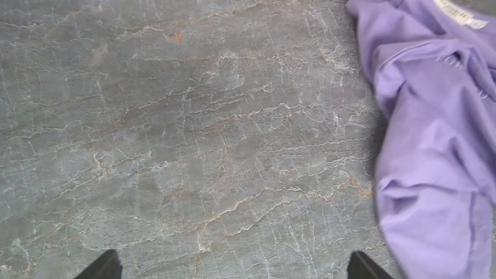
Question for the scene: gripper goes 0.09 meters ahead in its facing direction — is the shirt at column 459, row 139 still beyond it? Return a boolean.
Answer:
True
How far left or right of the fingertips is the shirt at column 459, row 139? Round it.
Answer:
That's 24 centimeters right.
